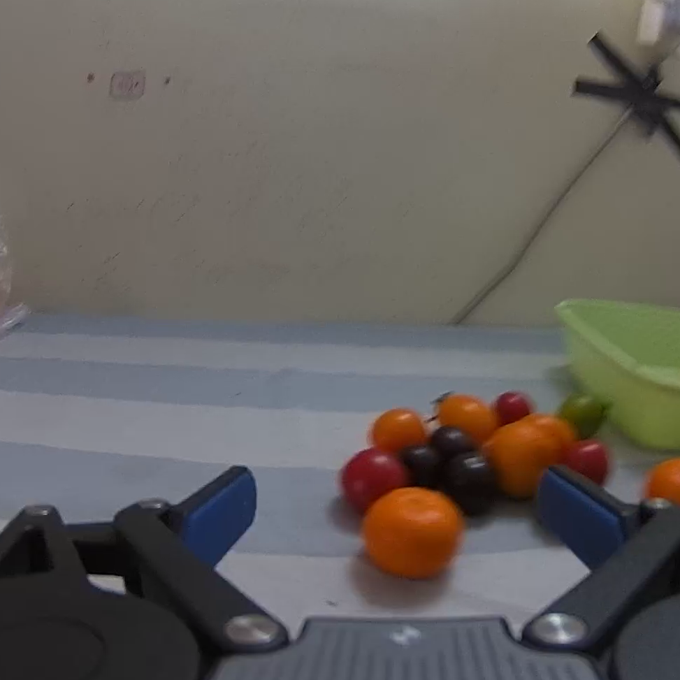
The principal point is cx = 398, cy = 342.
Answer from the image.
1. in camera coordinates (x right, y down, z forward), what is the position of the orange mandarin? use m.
(0.003, 0.068, 0.190)
